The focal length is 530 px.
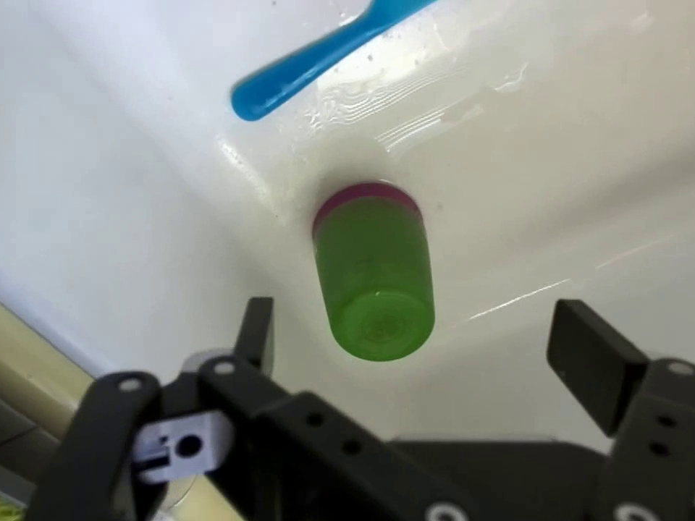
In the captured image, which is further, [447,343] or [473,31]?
[447,343]

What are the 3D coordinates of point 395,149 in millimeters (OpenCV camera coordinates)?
(29, -67, 325)

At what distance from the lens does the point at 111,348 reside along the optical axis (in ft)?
0.758

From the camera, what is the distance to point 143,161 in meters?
0.285

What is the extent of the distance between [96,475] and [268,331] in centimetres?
6.3

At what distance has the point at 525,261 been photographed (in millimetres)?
379

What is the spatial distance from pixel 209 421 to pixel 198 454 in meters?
0.010

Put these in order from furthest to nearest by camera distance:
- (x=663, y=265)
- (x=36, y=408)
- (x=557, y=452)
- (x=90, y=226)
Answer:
(x=663, y=265), (x=90, y=226), (x=36, y=408), (x=557, y=452)

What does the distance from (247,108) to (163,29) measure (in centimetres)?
5.9

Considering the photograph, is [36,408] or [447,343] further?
[447,343]

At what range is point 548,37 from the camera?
29.7 cm

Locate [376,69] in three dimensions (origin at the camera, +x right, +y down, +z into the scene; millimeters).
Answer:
(15, -106, 295)

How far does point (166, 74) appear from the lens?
0.283 meters

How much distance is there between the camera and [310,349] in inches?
15.28

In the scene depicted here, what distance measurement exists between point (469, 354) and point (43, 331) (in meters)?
0.302

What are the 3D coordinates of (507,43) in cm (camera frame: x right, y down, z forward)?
(8.6, -11.8, 29.6)

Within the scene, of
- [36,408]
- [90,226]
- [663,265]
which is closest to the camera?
[36,408]

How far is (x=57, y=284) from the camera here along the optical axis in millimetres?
213

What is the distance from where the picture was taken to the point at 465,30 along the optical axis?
0.949ft

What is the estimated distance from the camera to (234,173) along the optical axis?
32.1 cm

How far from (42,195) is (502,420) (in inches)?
13.90

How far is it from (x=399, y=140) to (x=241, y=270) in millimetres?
127
